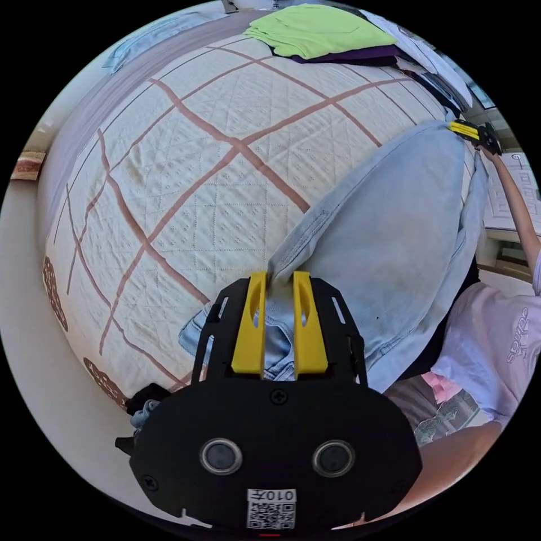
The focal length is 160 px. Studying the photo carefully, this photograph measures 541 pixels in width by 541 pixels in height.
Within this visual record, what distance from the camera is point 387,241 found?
0.687 feet

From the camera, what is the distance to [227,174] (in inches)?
7.69

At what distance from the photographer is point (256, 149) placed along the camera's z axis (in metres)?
0.19

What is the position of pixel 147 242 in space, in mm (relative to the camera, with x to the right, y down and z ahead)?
(-203, -55, 208)

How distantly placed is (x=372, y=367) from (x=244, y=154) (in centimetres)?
40.7

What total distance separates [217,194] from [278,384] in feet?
0.76

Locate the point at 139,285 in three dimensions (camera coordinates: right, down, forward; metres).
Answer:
(-0.234, 0.017, 0.220)

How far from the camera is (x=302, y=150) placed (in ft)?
0.62

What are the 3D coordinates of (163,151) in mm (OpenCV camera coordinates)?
(-187, -214, 181)

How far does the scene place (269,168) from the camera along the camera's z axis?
0.20m

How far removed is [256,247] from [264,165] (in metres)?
0.12

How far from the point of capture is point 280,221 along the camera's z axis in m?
0.21

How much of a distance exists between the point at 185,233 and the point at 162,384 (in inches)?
13.68

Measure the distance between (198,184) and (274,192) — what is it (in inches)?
4.53

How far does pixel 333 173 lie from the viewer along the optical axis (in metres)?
0.20

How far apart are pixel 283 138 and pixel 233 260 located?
7.99 inches

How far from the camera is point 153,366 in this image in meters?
0.25

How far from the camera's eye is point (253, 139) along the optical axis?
185mm
